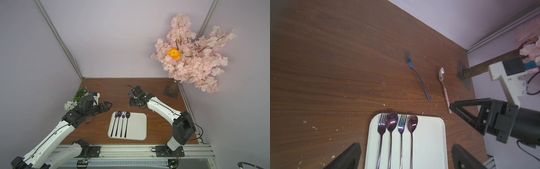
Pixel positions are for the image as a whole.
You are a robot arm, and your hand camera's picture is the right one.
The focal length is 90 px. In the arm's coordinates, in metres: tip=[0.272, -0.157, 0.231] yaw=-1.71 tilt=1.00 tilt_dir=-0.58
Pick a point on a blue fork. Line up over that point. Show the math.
Blue fork: pixel (418, 76)
Spot straight below the gripper: (362, 136)
Gap right in the picture: about 0.202 m
Gap up in the picture: about 0.229 m
Picture right, in the arm's axes = (cos(yaw), sin(yaw)) = (cos(-1.71), sin(-1.71)) = (-0.139, -0.990)
Picture up, in the arm's axes = (-sin(yaw), cos(yaw)) = (0.990, -0.139)
Move = gap right * picture right + gap up * picture up = 0.202 * (-0.139, -0.990) + 0.229 * (0.990, -0.139) = (0.199, -0.232) m
New position = tip + move = (0.272, -0.157) + (0.199, -0.232) = (0.471, -0.389) m
Length of the move = sqrt(0.199^2 + (-0.232)^2) = 0.306 m
Lined up already (within 0.02 m)? 0.306 >= 0.02, so no
